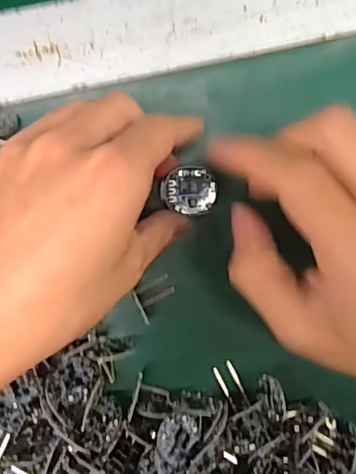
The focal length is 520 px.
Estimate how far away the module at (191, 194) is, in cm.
26.6
